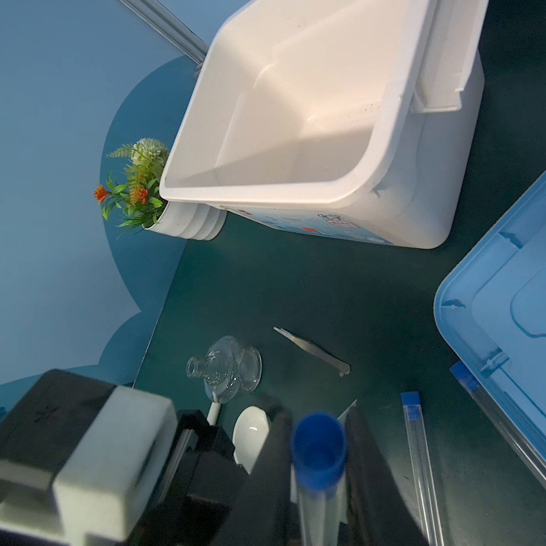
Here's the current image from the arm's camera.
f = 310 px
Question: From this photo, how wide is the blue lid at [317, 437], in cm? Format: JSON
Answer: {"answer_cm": 1.4}

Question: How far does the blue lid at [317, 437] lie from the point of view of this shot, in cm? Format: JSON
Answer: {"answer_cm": 7.6}

